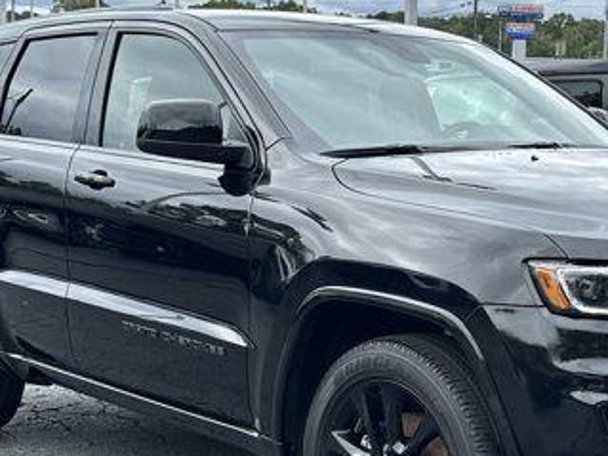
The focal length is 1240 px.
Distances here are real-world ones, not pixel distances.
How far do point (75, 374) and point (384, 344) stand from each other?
1.75 metres

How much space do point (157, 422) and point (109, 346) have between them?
4.69ft

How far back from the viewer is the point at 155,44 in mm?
4703

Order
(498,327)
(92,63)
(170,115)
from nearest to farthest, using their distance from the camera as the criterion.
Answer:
(498,327)
(170,115)
(92,63)

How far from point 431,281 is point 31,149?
2.33 metres

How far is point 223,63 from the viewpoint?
4.28m

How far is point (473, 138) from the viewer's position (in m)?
4.37

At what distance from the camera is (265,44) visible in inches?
175

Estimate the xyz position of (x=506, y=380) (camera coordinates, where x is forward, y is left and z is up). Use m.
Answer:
(3.08, -0.51, -0.38)

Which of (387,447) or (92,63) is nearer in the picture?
(387,447)

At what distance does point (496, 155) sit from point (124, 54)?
156 cm

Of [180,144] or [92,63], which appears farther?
[92,63]

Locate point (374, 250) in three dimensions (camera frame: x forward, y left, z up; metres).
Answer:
(3.47, -0.20, -0.06)

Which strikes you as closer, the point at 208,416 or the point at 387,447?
the point at 387,447

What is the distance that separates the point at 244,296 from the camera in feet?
12.8

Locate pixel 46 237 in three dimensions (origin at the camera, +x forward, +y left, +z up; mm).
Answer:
(4857, 979, -39)

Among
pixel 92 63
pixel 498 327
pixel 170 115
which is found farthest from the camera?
pixel 92 63

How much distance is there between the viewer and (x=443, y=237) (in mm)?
3311

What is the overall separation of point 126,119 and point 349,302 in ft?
5.06

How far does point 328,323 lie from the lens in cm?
373

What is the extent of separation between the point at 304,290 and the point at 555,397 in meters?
0.93

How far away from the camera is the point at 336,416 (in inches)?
143

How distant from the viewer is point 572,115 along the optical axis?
4932 mm
